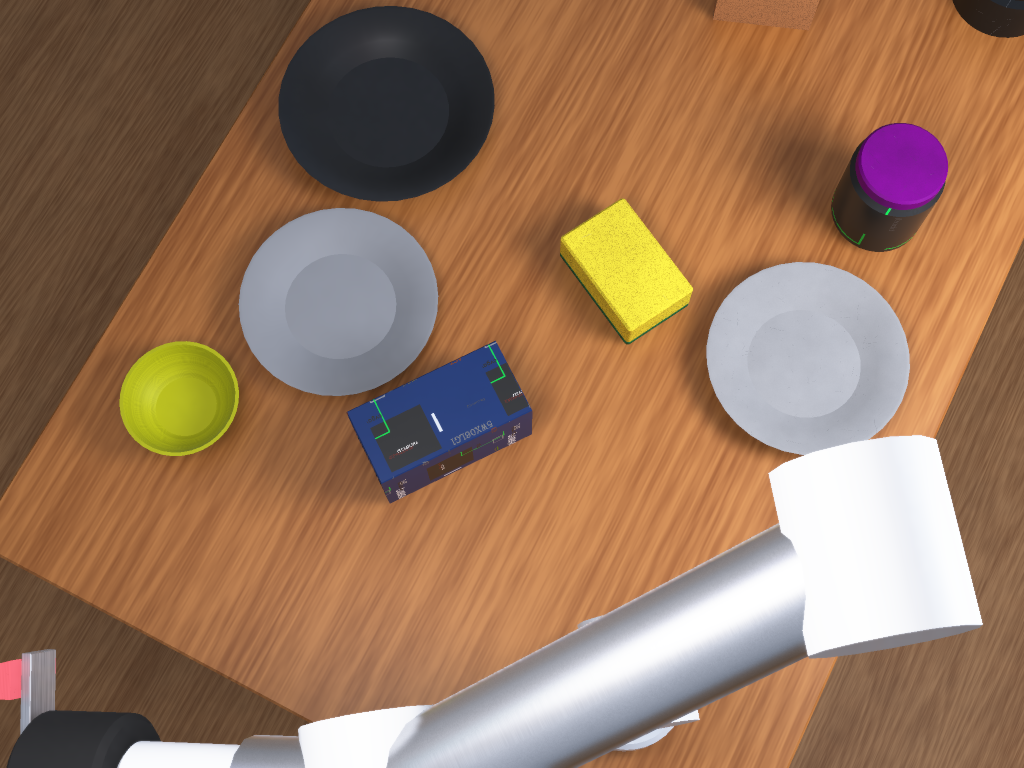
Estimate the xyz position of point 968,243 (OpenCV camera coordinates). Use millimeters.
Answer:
(399, -123, 1270)

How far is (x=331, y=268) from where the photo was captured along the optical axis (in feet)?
4.150

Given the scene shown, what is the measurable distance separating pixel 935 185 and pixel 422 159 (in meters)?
0.440

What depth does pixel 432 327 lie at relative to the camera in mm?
1233

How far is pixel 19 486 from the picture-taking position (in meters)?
1.216

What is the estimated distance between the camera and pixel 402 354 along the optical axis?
123.0 cm

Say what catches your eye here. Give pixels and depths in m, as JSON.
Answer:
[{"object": "plate", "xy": [338, 301], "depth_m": 1.256}]

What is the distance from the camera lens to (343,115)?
4.287 ft

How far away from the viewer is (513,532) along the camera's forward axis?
1201 mm

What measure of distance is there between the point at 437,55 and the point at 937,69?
454 mm

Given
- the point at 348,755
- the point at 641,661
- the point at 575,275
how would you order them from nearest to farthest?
the point at 641,661 → the point at 348,755 → the point at 575,275

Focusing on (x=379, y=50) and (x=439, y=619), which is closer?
(x=439, y=619)

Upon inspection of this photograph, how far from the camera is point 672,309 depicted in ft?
4.043

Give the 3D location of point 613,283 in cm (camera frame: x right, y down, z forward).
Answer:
(8.5, -8.4, 122.1)

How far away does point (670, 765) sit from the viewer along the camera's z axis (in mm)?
1147

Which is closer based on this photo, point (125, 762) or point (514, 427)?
point (125, 762)

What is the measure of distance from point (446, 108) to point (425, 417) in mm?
316

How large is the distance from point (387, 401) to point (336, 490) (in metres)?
0.106
